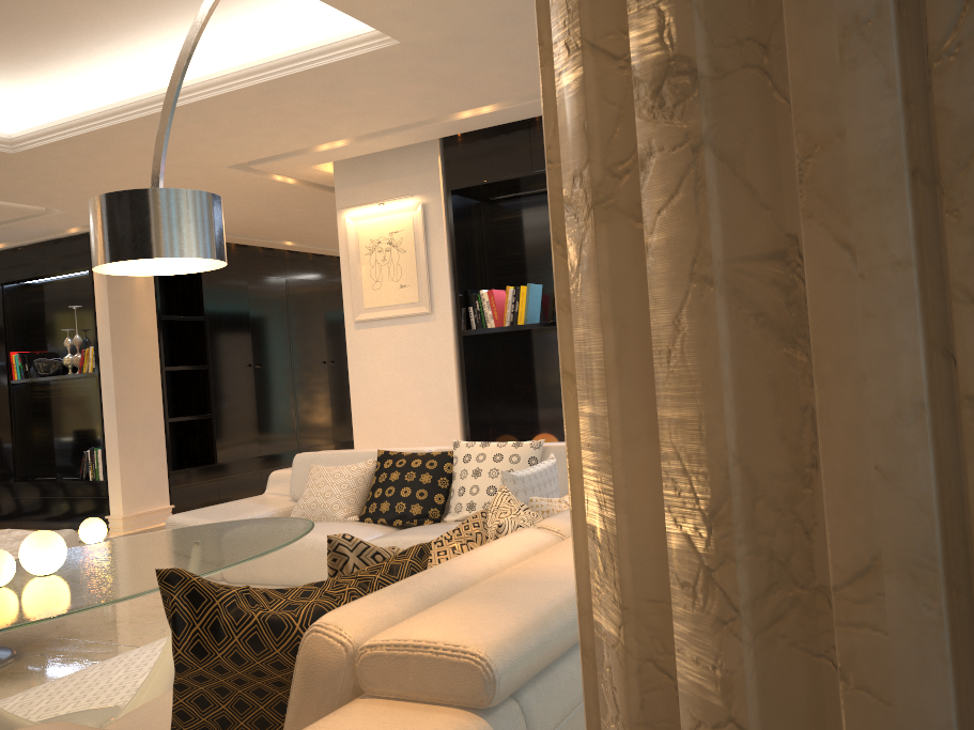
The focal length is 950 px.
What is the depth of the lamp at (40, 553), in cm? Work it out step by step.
Edges: (18, 553), (67, 553)
Real span ≈ 15.8 cm
Span in the image = 67 − 18 = 49 px
Distance = focal length × real span ÷ span in the image = 950 × 15.8 ÷ 49 = 306.3 cm
